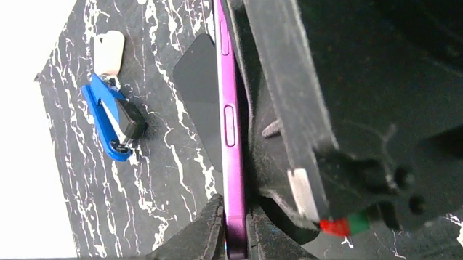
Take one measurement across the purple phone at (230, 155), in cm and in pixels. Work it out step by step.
True size ≈ 10.0 cm
Opposite edges: (222, 7), (237, 259)
Size in pixels = sqrt((237 - 222)^2 + (259 - 7)^2) = 252 px
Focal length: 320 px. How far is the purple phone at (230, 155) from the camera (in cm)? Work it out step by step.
Depth = focal length * true size / size in pixels = 320 * 10.0 / 252 = 12.7 cm
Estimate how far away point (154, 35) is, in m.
0.419
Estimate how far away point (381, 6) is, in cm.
4.1
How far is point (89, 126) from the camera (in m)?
0.546
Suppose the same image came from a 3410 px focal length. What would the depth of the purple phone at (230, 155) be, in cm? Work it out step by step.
Depth = focal length * true size / size in pixels = 3410 * 10.0 / 252 = 135.3 cm
